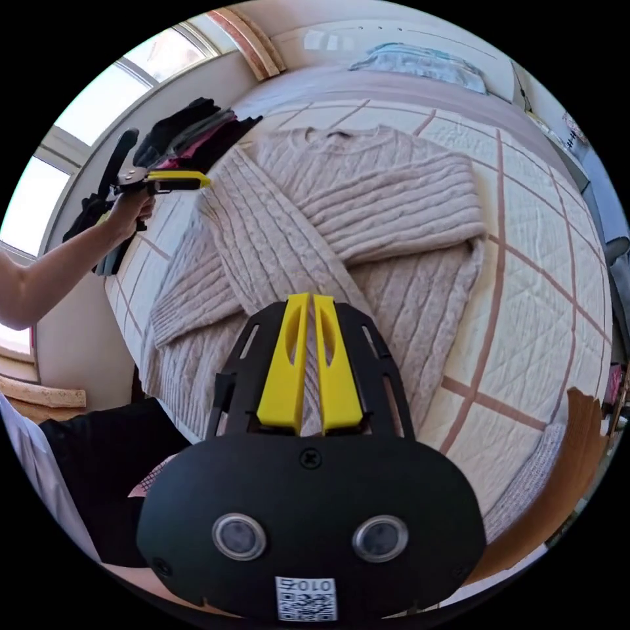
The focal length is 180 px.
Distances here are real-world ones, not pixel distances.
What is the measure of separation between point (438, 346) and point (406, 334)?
0.098ft

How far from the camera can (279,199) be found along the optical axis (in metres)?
0.196

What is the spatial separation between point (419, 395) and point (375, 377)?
9.5cm

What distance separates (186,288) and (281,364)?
0.220m

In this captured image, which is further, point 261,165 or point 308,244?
point 261,165

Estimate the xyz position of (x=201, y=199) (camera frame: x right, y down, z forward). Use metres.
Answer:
(-0.204, -0.219, 0.248)

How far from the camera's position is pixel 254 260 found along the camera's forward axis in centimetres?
17.7

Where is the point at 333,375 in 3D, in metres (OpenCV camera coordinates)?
(0.008, 0.022, 0.074)

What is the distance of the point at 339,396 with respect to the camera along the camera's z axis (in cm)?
6.8

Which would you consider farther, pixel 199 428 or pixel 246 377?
pixel 199 428

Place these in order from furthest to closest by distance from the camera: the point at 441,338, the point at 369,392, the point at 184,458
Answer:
the point at 441,338 → the point at 369,392 → the point at 184,458

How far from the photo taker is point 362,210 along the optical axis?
0.542 feet

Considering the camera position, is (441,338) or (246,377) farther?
(441,338)

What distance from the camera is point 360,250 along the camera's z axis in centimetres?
15.3

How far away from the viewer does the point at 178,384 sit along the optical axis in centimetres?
20.3

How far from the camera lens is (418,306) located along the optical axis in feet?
0.473

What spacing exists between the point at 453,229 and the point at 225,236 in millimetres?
253

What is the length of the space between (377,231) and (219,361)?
21.2 cm

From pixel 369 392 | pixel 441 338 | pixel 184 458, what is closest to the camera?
pixel 184 458

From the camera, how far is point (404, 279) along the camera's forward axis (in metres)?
0.151

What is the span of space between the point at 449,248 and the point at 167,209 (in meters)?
0.623

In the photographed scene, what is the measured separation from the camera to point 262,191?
210mm

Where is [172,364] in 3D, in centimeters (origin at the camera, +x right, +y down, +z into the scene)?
(-20.6, 6.1, 21.4)
